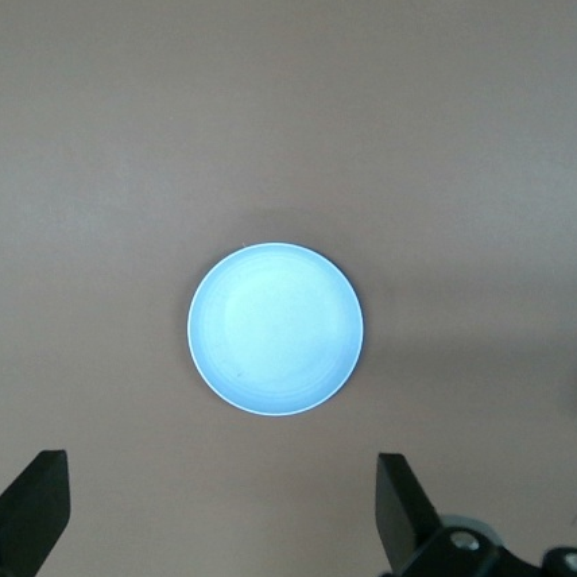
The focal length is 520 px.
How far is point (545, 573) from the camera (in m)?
0.098
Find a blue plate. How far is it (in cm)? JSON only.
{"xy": [275, 330], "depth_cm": 61.0}
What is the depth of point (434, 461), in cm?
62.9
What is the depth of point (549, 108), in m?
0.584
